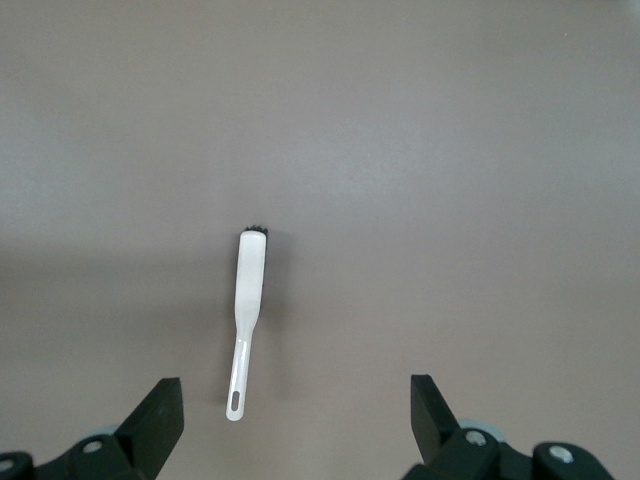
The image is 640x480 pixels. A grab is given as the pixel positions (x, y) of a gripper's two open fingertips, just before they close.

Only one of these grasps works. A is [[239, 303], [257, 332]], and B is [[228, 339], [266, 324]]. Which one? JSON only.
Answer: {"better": "B", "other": "finger_hits_object"}

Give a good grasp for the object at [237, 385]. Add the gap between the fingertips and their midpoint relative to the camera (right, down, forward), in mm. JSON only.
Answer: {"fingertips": [[231, 316], [265, 319]], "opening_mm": 53, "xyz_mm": [-118, 122, 616]}

